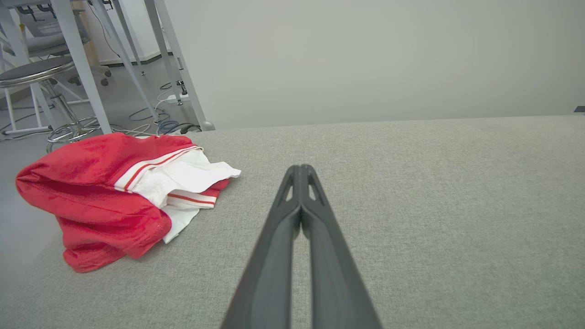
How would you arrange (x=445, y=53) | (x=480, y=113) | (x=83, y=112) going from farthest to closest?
1. (x=83, y=112)
2. (x=480, y=113)
3. (x=445, y=53)

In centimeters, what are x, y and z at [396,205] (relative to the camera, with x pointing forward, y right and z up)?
(27.0, 12.7, -6.0)

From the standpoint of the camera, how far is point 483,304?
184 mm

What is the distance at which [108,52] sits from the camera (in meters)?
2.564

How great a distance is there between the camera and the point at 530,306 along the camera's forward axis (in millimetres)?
177

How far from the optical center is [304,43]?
581mm

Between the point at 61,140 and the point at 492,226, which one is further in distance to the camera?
the point at 61,140

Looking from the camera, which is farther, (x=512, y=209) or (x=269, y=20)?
(x=269, y=20)

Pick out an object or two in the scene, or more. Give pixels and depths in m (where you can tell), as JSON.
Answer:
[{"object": "garment", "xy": [105, 196], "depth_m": 0.249}, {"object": "stool", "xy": [40, 77]}]

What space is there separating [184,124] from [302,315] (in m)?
1.328

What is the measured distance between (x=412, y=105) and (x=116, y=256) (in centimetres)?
73.7

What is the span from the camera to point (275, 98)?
689 millimetres

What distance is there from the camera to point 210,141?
44.7 cm

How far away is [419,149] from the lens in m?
0.354

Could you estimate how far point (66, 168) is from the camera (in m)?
0.228

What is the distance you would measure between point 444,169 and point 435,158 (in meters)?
0.027

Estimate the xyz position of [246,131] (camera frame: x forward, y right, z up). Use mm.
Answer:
(474, -95, 54)

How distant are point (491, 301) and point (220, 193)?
0.315 meters
